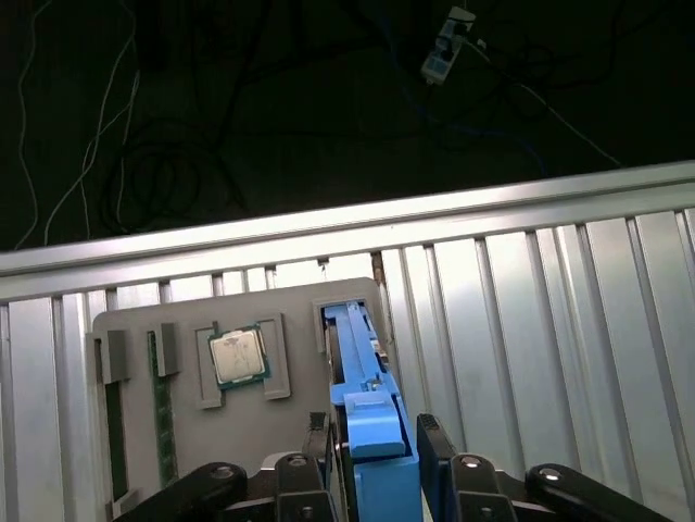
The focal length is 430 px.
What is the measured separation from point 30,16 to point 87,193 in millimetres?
550

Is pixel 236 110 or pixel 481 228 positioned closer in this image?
pixel 481 228

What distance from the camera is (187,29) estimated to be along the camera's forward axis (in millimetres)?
1205

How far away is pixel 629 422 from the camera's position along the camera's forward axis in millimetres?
312

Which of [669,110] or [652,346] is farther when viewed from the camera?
[669,110]

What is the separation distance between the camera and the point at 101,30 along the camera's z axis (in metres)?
1.208

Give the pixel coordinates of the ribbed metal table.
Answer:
[543,327]

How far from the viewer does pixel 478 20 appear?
121.7cm

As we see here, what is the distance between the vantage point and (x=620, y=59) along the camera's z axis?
1.219 meters

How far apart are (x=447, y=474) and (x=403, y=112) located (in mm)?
1184

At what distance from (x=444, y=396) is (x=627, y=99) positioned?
1.283 metres

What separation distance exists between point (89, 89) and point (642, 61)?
5.161 ft

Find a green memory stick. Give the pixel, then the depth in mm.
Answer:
(164, 425), 281 mm

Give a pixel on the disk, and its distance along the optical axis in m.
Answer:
(358,360), 0.183 m

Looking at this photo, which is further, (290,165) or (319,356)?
(290,165)

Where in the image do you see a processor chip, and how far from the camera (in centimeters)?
(237, 355), 29.2 centimeters

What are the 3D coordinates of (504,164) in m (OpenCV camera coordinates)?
(0.432, -0.280, 1.178)

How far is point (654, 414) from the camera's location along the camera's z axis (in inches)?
12.31

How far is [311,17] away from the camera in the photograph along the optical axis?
1.206m

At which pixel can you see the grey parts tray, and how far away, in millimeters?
(251, 436), 297 millimeters

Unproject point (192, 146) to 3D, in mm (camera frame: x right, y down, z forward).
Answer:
(-424, -329, 1169)

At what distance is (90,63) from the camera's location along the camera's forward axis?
1197mm
